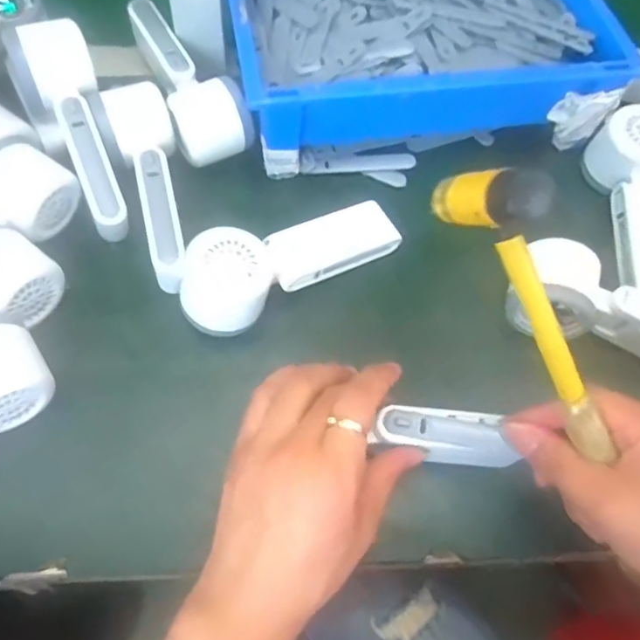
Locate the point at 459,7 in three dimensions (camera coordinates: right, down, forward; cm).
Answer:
(11.4, -25.5, 47.7)

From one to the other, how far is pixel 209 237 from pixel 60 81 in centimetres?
17.2

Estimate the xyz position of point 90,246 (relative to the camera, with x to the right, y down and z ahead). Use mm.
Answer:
(-173, -55, 436)

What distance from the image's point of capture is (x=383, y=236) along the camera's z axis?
44.6cm

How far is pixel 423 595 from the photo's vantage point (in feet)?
1.511

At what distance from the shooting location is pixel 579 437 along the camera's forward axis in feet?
1.036

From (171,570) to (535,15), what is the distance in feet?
1.664

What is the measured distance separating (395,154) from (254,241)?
17.8 cm

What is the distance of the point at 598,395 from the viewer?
1.044 ft

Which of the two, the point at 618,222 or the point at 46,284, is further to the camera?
the point at 618,222

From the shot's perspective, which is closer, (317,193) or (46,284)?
(46,284)

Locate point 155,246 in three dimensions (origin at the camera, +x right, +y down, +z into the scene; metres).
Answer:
(-0.113, -0.050, 0.399)

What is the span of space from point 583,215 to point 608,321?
5.19 inches

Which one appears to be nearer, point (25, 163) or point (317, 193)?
point (25, 163)

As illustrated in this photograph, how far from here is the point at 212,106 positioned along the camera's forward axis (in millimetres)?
460

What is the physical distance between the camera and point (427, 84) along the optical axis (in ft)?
1.379

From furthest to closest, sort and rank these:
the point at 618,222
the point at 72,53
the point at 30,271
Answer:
the point at 618,222, the point at 72,53, the point at 30,271

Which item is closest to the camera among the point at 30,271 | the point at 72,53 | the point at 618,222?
the point at 30,271

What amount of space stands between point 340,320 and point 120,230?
0.179m

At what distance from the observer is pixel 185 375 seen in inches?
16.17

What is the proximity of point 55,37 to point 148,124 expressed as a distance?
8.6 cm

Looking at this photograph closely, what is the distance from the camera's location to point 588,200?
0.504 meters

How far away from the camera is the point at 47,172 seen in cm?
41.4
